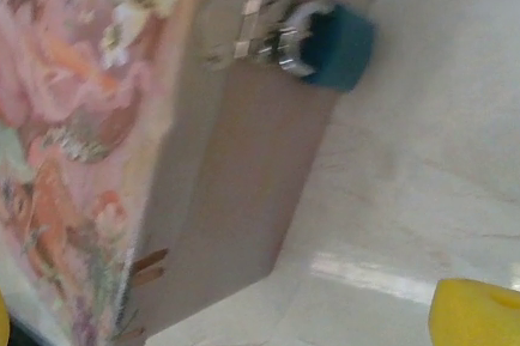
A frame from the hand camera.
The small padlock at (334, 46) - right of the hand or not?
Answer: Yes
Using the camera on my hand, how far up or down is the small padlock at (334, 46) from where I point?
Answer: Up by 3.3 cm
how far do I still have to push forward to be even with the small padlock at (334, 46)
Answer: 6.6 cm
